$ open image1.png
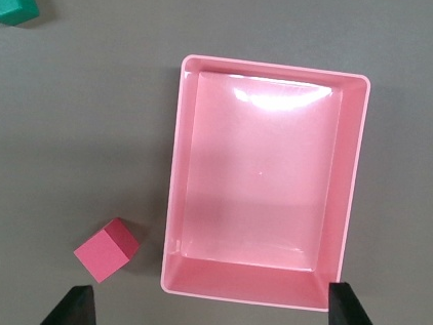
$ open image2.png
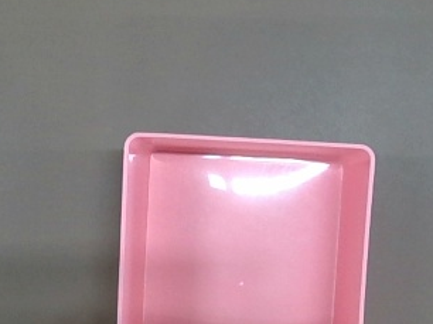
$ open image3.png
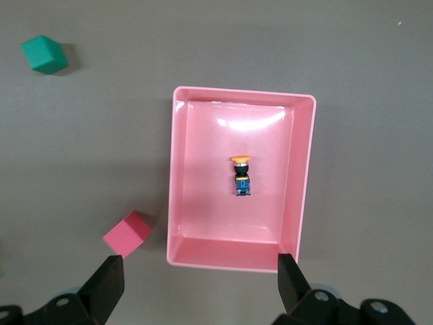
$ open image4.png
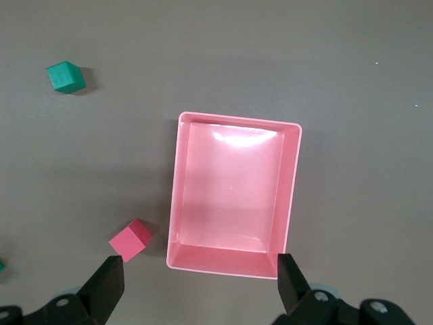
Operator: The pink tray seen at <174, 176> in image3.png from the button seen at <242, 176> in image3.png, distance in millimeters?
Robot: 133 mm
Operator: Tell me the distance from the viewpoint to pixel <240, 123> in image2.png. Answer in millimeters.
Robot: 620 mm
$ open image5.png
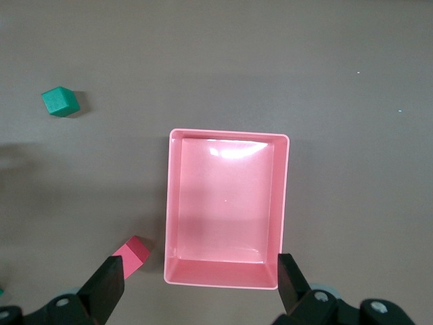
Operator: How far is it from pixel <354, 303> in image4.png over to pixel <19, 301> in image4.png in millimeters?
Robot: 839 mm
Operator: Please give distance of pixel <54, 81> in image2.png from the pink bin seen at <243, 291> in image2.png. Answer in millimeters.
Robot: 319 mm
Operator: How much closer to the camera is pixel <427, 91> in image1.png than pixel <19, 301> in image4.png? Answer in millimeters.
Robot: 91 mm
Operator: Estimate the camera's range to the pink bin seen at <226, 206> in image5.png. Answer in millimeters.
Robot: 625 mm
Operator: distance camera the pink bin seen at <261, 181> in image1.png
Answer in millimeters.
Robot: 611 mm
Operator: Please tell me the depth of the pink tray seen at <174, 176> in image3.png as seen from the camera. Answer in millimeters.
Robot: 485 mm
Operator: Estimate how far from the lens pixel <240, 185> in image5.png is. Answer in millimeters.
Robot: 621 mm
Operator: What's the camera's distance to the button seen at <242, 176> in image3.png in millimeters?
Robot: 518 mm
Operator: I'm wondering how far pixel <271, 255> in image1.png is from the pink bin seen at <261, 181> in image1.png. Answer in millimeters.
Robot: 122 mm
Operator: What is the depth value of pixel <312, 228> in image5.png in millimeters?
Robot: 624 mm
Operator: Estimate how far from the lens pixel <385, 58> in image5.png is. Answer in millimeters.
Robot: 598 mm
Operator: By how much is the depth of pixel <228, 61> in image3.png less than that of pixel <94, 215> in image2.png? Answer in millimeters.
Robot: 104 mm
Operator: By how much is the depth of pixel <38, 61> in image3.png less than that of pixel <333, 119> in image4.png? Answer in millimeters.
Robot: 107 mm
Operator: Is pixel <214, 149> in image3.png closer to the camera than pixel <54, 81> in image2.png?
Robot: Yes
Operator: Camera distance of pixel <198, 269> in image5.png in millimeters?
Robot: 593 mm
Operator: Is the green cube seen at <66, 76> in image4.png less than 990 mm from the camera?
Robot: Yes
